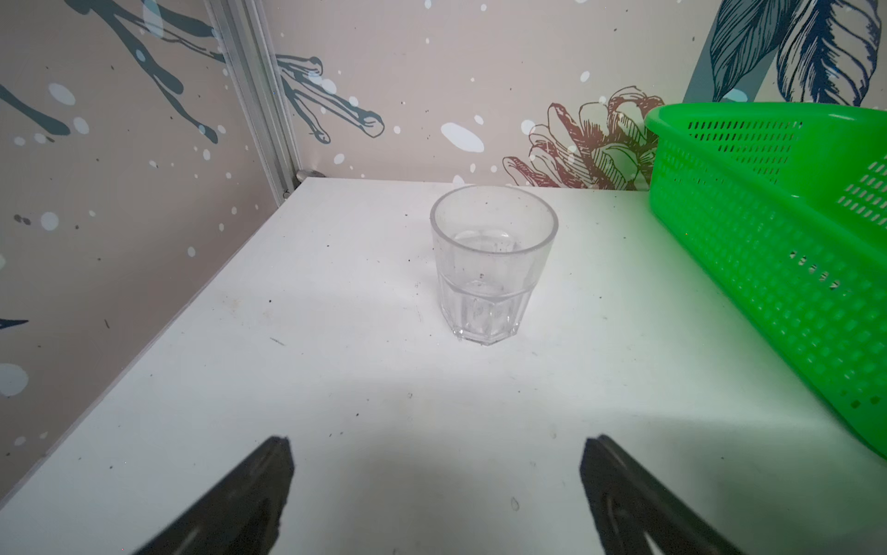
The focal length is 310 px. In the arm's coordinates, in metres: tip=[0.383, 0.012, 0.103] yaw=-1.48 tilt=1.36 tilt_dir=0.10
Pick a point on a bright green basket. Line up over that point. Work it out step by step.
Bright green basket: at (768, 189)
Going straight down, the gripper lands at: (439, 539)
Offset right in the image ≈ 0.217 m
Offset up in the image ≈ 0.149 m
Image right, in the arm's axes = (cos(yaw), sin(yaw)) = (cos(-1.48), sin(-1.48)) = (0.091, -0.996)
Image up, in the arm's axes = (-sin(yaw), cos(yaw)) = (0.996, 0.091)
Move = offset right * image right + offset up * image up = 0.217 * (0.091, -0.996) + 0.149 * (0.996, 0.091) = (0.168, -0.203) m
Goal = tip + move = (0.383, 0.012) + (0.168, -0.203) = (0.551, -0.191) m
Length of the move = sqrt(0.168^2 + (-0.203)^2) = 0.264 m
Lined up before moving (within 0.02 m)? 0.264 >= 0.02, so no
